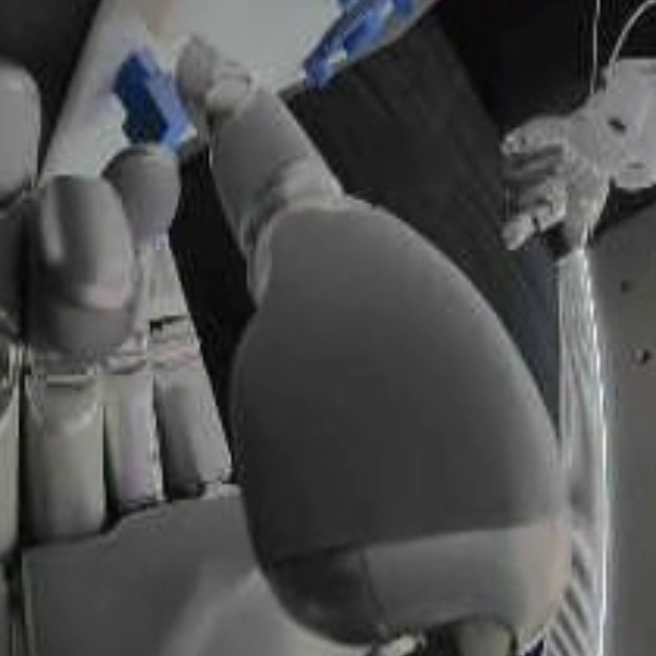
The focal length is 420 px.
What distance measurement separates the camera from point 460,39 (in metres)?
2.476

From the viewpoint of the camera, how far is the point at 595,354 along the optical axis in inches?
88.95

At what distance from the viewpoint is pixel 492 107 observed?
2.646 metres

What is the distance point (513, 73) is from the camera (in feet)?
8.138

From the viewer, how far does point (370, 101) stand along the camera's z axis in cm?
136.0

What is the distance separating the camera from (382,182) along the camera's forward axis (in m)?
1.262

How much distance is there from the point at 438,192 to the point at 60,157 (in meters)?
1.597

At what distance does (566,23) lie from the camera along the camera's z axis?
84.89 inches

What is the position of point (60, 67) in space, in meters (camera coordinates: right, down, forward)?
(-0.075, -0.059, 0.093)

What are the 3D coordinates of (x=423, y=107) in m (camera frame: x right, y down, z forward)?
(0.437, -0.744, 1.729)

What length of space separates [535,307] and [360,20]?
2.230 m

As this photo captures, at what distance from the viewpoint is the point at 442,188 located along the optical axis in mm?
1616

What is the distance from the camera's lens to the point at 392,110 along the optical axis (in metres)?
1.468

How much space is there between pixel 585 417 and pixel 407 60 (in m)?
1.662

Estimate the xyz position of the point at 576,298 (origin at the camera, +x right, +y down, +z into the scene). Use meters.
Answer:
(1.678, -0.107, 2.651)
